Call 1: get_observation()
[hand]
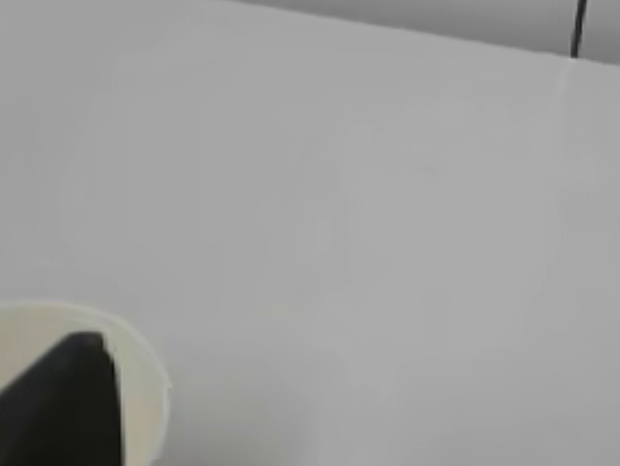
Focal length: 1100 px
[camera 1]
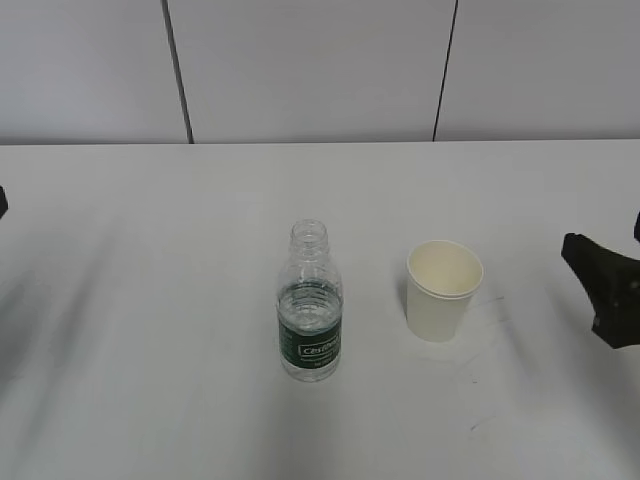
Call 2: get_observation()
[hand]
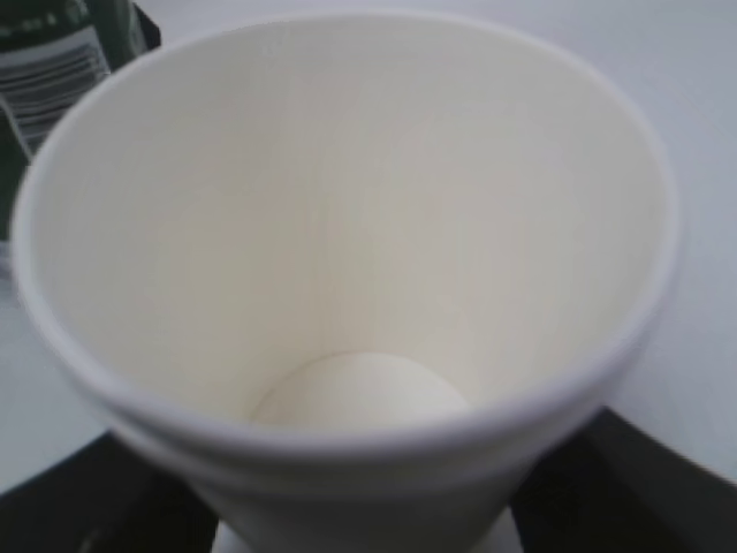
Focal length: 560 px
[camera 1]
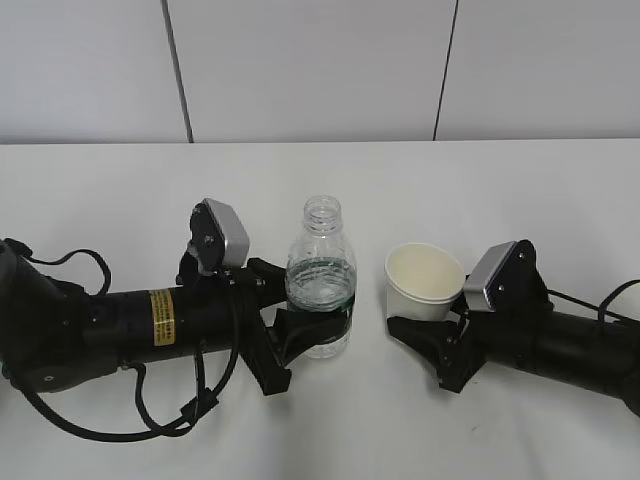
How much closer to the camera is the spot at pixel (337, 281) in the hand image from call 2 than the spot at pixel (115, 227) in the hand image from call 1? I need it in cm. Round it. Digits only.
29
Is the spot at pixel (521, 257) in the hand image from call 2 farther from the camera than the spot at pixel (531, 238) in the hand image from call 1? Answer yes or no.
No
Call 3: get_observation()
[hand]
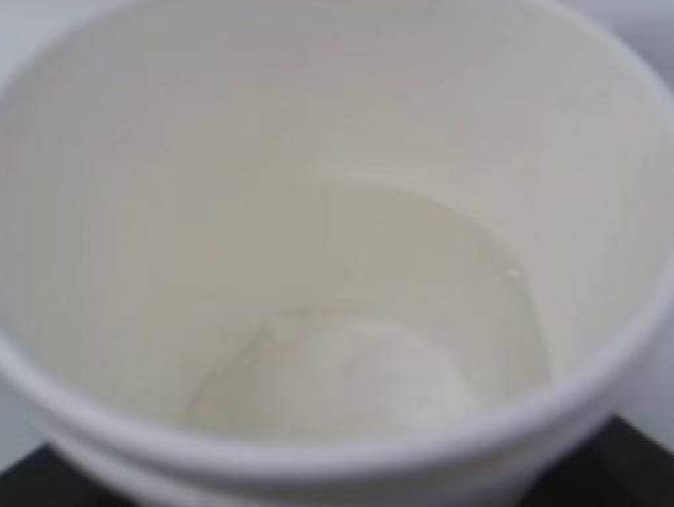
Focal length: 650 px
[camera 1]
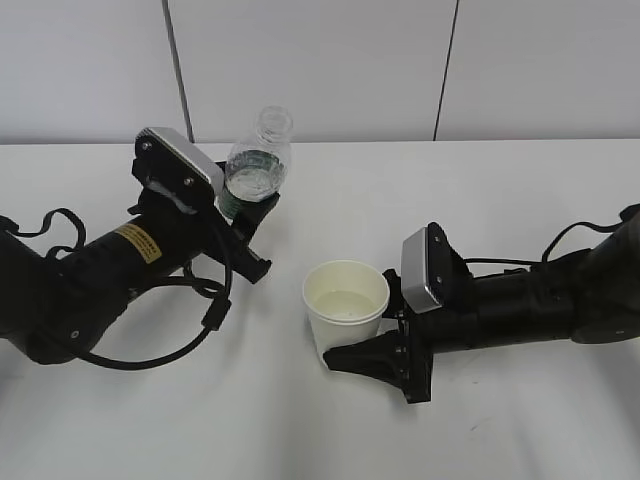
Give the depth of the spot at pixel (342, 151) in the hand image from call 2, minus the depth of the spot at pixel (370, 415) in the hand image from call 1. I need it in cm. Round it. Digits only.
-24
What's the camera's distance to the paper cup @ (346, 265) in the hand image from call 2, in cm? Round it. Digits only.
13
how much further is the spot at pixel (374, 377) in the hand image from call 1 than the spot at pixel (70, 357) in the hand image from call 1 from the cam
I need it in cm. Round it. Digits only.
25
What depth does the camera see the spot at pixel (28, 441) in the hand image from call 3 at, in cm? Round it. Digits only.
17
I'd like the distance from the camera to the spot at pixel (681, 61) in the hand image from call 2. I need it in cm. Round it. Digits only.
29
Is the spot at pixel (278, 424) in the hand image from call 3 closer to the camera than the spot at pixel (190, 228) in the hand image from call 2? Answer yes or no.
No
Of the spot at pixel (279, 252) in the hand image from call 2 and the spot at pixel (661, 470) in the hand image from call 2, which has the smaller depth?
spot at pixel (661, 470) in the hand image from call 2
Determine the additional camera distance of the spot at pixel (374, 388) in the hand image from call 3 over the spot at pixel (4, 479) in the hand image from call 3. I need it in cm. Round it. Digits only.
7
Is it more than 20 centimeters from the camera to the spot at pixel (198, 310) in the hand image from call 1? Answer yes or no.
Yes
